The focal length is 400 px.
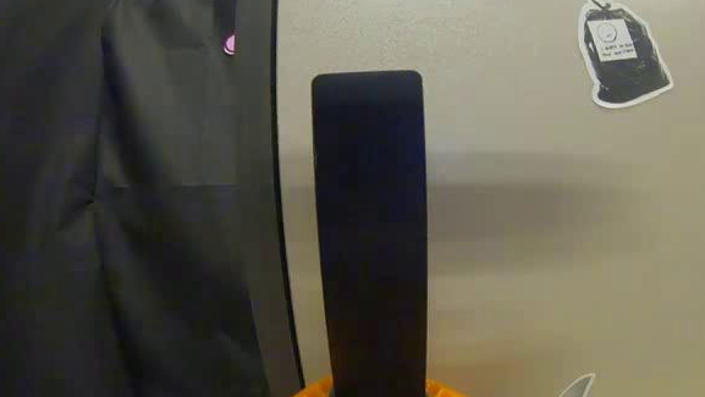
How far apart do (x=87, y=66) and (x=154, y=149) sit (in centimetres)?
39.5

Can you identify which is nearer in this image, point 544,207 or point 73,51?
point 544,207

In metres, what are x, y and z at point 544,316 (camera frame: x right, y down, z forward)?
(0.076, 0.054, 0.140)

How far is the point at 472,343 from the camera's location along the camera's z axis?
0.145 metres

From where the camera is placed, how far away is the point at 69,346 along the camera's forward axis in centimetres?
77.0

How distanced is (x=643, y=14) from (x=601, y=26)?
0.027 meters

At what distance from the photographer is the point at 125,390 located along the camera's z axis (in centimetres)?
84.6

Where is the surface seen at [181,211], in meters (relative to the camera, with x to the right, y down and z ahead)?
(-0.402, 0.034, 0.881)

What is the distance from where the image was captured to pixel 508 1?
13.1 cm

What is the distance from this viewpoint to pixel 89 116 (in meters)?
0.895

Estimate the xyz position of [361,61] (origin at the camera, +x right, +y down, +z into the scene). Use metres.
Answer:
(0.002, -0.058, 0.140)

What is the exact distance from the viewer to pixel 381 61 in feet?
0.456

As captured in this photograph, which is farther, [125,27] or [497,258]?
[125,27]

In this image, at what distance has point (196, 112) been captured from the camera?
0.916 meters

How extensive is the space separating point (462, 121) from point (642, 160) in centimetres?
7.7

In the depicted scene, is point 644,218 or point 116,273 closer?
point 644,218

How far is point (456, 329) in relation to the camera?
0.475 feet

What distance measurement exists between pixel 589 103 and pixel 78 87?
1.186 meters

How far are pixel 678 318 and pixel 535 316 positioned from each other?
0.250 feet

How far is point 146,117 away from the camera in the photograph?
0.912 meters

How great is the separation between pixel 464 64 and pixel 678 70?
99 mm
